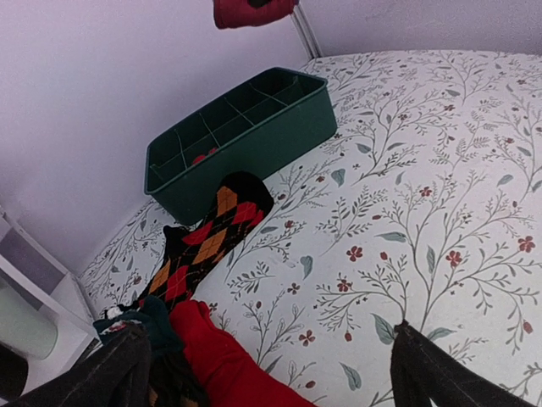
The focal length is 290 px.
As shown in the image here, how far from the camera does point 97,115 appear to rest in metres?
0.469

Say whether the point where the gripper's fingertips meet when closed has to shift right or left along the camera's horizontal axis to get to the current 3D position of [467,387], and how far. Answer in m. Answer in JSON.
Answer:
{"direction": "right", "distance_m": 0.049}

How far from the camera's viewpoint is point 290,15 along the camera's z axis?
724 millimetres

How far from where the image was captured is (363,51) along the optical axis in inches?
27.73

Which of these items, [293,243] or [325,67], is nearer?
[293,243]

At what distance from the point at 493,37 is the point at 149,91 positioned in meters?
0.747

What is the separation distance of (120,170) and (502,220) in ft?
1.998

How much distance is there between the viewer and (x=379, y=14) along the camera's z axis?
586 mm

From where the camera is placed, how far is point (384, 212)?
0.284m

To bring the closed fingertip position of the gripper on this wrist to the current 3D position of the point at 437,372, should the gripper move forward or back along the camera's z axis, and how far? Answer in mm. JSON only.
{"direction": "back", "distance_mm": 34}

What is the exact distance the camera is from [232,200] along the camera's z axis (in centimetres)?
38.6

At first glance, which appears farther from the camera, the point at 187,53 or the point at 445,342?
the point at 187,53

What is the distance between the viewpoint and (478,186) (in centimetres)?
24.8

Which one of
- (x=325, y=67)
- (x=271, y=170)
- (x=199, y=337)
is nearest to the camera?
(x=199, y=337)

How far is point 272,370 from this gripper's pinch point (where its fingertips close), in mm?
153

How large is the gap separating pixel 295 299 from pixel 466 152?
261mm

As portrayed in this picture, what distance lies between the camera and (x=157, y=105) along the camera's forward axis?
0.546m

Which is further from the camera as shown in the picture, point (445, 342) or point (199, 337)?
point (199, 337)

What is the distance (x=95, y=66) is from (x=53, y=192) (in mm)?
249

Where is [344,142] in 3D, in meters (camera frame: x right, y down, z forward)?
(0.111, -0.083, 0.405)

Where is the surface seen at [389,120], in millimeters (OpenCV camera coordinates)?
(181, -117, 394)

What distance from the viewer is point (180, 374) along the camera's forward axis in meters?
0.211

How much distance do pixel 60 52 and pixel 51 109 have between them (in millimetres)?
109

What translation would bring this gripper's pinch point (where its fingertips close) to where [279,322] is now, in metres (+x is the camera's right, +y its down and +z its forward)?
(0.009, 0.061, 0.154)

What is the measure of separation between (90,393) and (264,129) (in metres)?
0.351

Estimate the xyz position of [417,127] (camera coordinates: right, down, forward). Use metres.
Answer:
(0.207, -0.099, 0.355)

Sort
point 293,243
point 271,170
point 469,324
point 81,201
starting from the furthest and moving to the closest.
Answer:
point 81,201 → point 271,170 → point 293,243 → point 469,324
